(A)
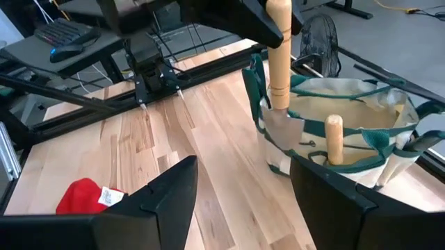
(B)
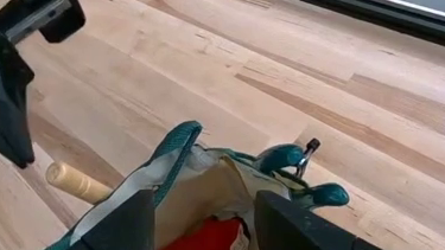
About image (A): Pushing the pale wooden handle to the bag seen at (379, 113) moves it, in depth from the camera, farther
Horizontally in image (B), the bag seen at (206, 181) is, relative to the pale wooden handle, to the right.
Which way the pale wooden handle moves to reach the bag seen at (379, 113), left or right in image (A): right.
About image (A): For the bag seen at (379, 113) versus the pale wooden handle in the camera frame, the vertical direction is down.
